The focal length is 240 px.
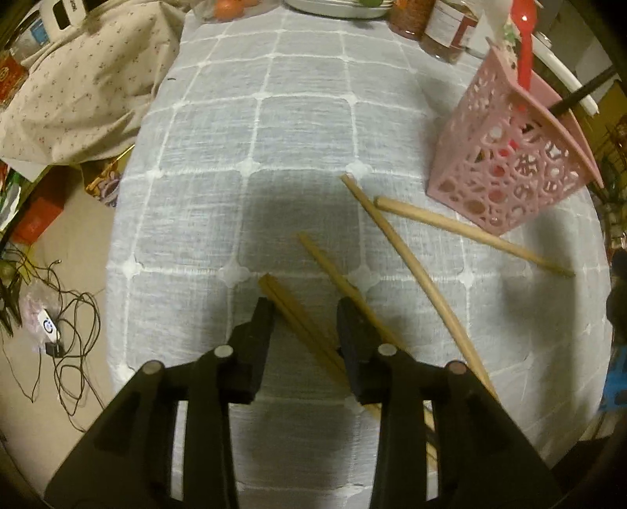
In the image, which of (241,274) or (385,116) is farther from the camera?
(385,116)

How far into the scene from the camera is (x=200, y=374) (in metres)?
0.064

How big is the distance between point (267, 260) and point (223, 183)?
0.057 meters

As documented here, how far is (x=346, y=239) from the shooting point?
133 millimetres

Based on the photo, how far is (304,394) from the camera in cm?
10.8

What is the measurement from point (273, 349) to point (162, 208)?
0.111m

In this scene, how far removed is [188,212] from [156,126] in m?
0.097

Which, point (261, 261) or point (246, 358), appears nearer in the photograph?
point (246, 358)

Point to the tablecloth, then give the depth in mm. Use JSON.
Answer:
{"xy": [297, 117], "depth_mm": 156}

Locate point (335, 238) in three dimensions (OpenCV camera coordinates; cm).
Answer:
(1.8, -0.4, 13.3)

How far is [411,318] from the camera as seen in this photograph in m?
0.120

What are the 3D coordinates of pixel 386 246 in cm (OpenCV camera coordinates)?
(4.8, 0.0, 13.1)

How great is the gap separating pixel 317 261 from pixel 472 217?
0.109 m

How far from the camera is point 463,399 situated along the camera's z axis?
0.050m

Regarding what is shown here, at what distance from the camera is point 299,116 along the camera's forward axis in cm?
15.6

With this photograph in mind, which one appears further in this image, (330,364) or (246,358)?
(330,364)

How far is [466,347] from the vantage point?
0.110 meters

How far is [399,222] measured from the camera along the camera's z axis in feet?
0.445
